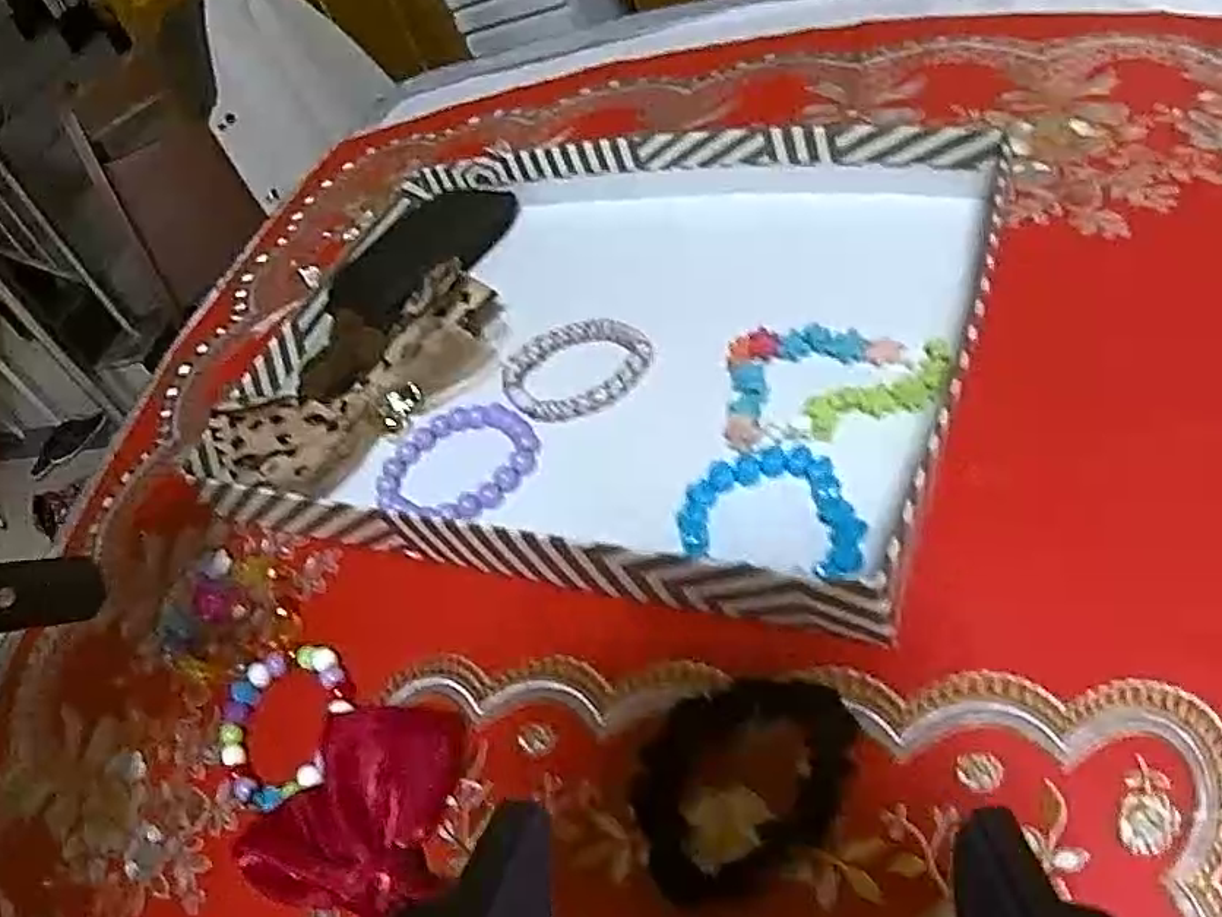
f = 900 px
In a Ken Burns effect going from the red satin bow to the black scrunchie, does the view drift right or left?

Right.

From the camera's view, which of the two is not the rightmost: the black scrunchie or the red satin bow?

The red satin bow.

